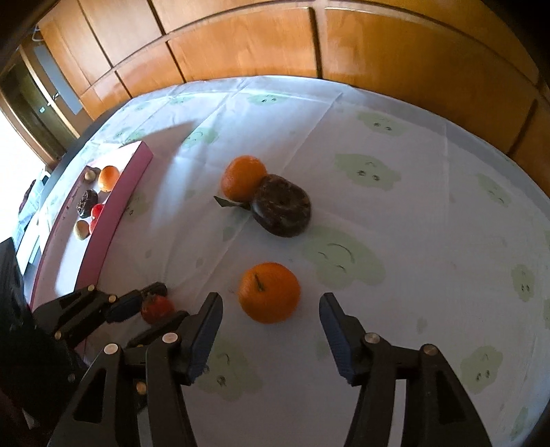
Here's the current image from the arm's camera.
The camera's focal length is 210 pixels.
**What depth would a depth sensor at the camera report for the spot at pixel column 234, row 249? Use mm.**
168 millimetres.

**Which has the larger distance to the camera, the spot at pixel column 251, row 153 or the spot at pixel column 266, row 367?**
My answer is the spot at pixel column 251, row 153.

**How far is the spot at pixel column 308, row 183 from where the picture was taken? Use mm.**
186 millimetres or so.

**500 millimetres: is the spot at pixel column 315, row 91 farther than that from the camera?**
no

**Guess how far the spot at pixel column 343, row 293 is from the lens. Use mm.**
Its depth is about 141 millimetres.

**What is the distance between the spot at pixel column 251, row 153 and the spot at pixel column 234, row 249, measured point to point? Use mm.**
Around 111 millimetres, point to point.

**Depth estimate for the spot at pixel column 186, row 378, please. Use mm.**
It's 60 millimetres away.

